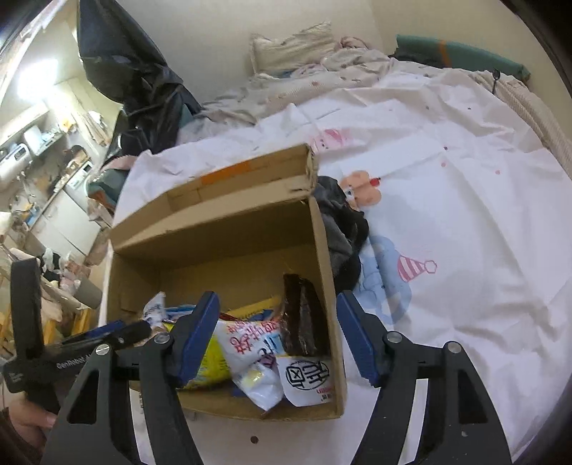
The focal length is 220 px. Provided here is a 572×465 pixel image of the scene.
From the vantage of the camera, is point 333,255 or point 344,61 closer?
point 333,255

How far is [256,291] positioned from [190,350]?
20.0 centimetres

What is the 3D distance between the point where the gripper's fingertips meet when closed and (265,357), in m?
0.068

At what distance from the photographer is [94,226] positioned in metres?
2.052

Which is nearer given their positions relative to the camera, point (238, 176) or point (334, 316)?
point (334, 316)

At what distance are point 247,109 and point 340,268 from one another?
0.786 metres

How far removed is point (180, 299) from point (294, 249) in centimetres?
18.9

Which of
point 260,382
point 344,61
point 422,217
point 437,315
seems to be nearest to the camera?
point 260,382

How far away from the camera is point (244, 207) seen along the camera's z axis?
7.98 inches

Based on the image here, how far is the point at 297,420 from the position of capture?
121 millimetres

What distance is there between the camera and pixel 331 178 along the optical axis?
1.101ft

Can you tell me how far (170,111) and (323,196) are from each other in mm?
672

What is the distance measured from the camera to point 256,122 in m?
0.748

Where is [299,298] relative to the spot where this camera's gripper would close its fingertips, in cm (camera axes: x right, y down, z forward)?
(2.0, 2.1, 7.5)

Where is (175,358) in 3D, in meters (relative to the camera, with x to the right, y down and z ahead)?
(-0.037, 0.044, 0.066)

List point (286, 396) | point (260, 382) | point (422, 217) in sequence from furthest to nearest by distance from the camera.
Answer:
point (422, 217) > point (260, 382) > point (286, 396)

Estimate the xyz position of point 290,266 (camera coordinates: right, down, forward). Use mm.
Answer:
(17, 35, 272)

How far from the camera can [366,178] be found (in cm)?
35.2

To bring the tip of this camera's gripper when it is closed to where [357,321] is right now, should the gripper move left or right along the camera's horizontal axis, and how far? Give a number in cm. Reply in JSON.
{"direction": "right", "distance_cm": 3.3}

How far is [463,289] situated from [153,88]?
1.098m

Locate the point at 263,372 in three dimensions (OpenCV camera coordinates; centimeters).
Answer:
(-1.1, 10.9, 15.4)

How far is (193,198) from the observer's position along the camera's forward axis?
0.394m

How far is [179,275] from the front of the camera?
1.054ft

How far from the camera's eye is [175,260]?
0.298 m

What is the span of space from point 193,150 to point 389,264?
2.170 feet

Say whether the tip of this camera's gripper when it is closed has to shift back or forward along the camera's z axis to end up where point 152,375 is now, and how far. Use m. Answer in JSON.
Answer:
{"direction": "back", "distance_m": 0.076}
